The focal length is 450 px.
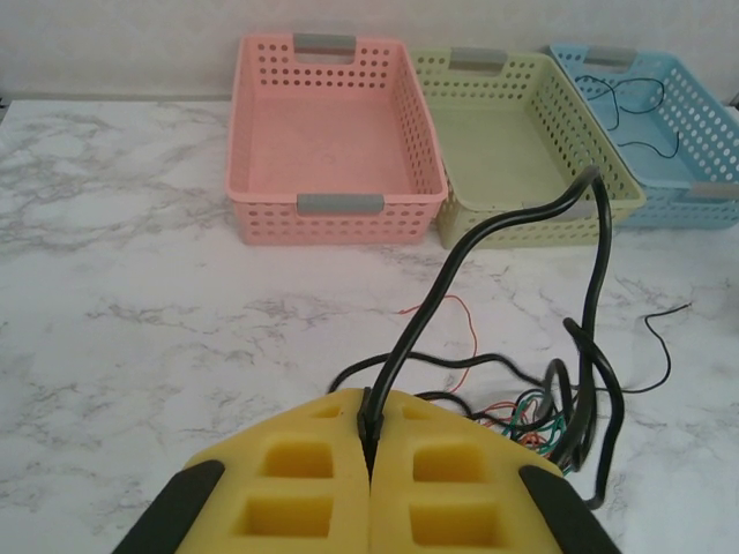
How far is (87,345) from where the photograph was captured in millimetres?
388

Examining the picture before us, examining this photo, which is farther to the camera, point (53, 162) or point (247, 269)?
point (53, 162)

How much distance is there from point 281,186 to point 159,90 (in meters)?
0.261

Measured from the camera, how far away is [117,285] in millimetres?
426

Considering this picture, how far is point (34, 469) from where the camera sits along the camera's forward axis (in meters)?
0.330

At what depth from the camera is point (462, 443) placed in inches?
2.81

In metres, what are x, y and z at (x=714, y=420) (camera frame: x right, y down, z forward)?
(0.325, 0.135, 0.418)

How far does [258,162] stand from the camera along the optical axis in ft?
1.771

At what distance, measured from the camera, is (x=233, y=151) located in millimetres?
441

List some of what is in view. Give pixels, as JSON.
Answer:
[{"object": "loose red wire", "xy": [469, 317]}, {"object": "black cable", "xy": [505, 219]}]

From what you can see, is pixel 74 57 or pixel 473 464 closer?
pixel 473 464

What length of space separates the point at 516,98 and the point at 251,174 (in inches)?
15.87

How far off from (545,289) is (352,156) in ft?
0.916

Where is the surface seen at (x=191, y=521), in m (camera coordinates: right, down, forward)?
(-0.021, 0.029, 0.053)

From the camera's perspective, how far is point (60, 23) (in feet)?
1.755

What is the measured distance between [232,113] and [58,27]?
0.281m

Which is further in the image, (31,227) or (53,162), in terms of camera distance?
(53,162)

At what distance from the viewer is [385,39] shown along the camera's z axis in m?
0.582
